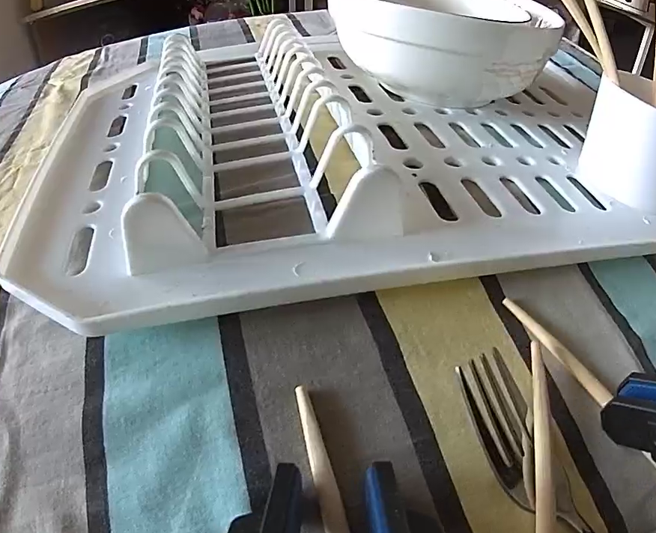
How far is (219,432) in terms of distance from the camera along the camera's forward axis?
0.13 metres

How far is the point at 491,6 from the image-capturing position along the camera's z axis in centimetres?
28.4

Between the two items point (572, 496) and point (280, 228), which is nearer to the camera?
point (572, 496)

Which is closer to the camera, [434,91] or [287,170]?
[287,170]

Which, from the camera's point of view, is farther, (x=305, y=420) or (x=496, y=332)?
(x=496, y=332)

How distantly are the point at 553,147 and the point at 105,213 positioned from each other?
9.98 inches

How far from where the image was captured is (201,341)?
155 millimetres

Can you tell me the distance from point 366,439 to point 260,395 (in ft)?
0.12

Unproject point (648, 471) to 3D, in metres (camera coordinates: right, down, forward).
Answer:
(0.113, 0.065, 0.120)

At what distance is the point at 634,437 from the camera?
11.7cm

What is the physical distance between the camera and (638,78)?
215 mm

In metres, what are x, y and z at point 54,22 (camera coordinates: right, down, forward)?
(-0.763, -0.750, 1.021)

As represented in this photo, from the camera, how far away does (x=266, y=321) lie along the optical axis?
0.16 meters

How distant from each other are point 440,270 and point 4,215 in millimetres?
235

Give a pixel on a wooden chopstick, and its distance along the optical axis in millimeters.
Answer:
[317, 434], 130 millimeters

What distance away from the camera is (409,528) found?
0.08 metres

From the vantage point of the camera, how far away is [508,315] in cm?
16.8

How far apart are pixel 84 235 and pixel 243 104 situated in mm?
142
